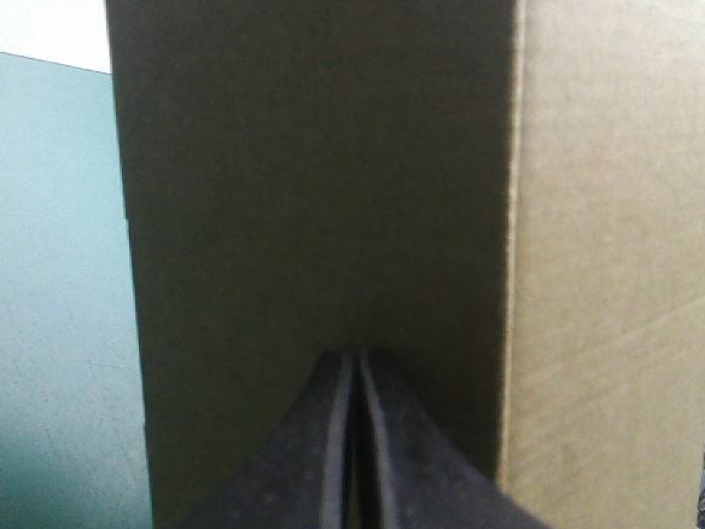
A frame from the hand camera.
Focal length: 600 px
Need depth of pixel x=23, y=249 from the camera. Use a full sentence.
The z-distance from the camera to pixel x=23, y=249 is 48.5 cm.

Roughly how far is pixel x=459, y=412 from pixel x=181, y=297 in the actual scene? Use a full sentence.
As the crow flies, pixel x=459, y=412 to pixel x=181, y=297 is 8.7 cm.

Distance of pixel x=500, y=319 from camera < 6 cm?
No

